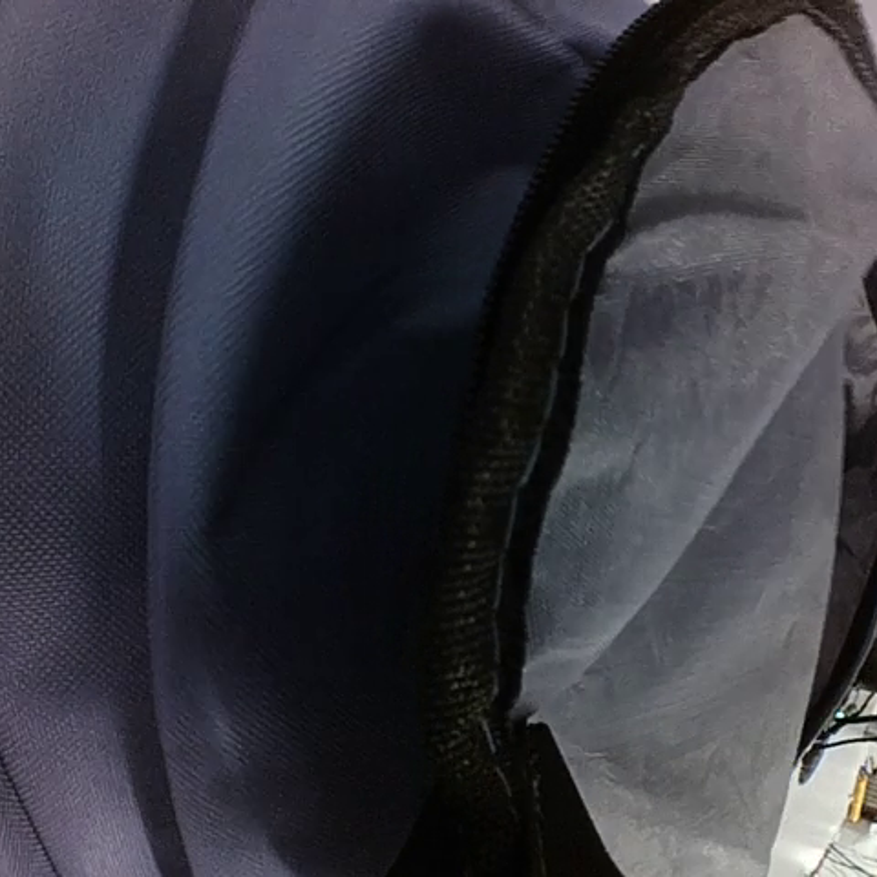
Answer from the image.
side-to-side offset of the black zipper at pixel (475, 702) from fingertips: left: 5 millimetres
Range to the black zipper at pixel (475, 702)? 71 millimetres
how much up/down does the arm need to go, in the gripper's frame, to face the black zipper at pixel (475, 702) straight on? up: 26 millimetres
